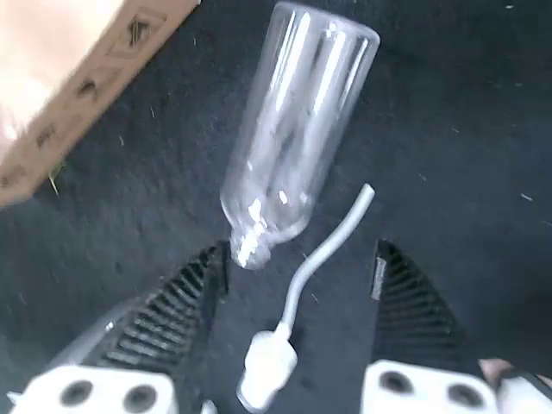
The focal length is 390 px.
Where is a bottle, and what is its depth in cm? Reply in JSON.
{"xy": [316, 56], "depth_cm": 16.5}
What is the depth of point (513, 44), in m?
0.159
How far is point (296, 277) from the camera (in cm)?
21.1
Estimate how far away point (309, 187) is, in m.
0.188
